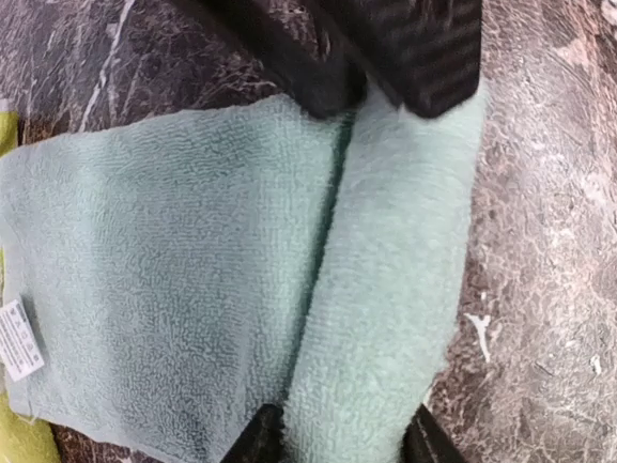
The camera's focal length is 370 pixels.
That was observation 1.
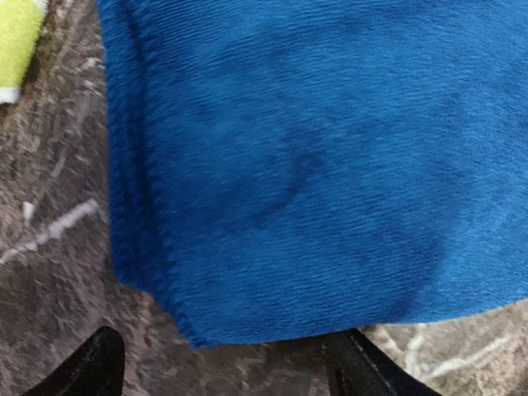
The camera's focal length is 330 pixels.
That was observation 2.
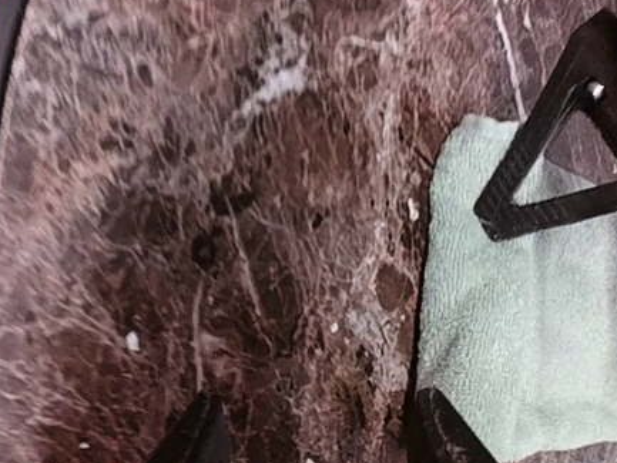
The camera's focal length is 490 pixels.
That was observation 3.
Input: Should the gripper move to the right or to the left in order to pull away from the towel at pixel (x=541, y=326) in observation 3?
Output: Left.
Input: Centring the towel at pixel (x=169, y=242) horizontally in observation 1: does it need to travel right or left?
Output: Right.
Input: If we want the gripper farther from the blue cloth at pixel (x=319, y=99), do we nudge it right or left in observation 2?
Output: Left.
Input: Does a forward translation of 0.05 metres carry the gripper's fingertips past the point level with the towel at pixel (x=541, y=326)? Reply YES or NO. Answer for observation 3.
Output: NO.
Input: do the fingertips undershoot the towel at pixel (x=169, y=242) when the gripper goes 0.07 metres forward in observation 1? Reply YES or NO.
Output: NO.
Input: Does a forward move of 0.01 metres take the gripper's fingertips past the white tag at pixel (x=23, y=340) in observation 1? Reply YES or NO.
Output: NO.
